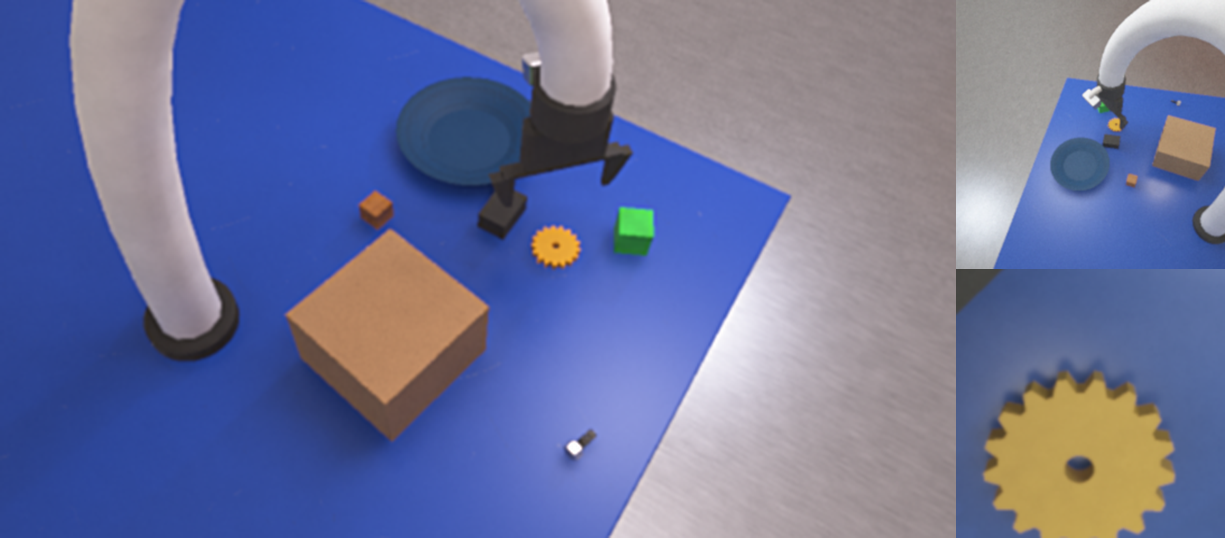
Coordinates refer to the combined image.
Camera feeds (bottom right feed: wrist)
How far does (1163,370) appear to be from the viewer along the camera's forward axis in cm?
17.9

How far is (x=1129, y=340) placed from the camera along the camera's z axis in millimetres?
175

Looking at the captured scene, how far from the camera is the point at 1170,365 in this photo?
17.8cm

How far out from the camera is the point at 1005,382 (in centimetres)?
18.0

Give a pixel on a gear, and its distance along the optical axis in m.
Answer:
(1066, 434), 0.177 m
